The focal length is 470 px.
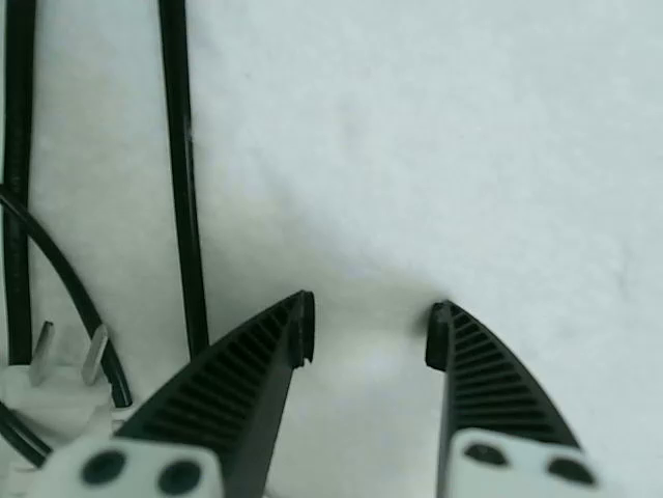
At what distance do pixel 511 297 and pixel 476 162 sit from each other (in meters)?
0.04

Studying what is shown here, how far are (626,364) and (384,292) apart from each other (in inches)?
3.37

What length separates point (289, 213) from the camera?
0.462 ft

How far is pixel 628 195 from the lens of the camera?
137 mm

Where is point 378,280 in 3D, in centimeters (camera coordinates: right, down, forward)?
(1.2, 1.0, 14.8)

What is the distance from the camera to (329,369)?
0.522ft

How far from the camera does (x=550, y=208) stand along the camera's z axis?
0.14 meters

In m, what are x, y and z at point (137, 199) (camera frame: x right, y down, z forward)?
(-0.060, -0.015, 0.138)

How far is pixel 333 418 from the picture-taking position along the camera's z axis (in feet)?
0.55

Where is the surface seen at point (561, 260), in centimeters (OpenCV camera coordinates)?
(6.8, 0.4, 14.4)

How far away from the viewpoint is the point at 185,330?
0.15m

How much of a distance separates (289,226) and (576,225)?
0.09m

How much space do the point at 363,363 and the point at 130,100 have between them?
0.351 ft

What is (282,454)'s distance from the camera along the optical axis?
0.564ft

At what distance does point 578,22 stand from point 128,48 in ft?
0.39

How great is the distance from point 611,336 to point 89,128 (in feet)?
0.56

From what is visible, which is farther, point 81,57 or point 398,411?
point 398,411

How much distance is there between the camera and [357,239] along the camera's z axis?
14.3 centimetres

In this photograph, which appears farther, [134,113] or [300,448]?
[300,448]

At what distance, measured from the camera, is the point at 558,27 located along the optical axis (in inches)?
4.76
